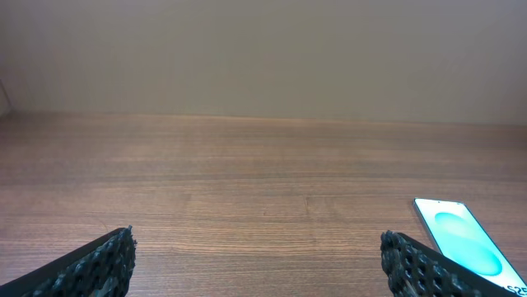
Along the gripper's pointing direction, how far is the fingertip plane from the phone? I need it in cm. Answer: 16.6 cm
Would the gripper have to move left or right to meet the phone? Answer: right
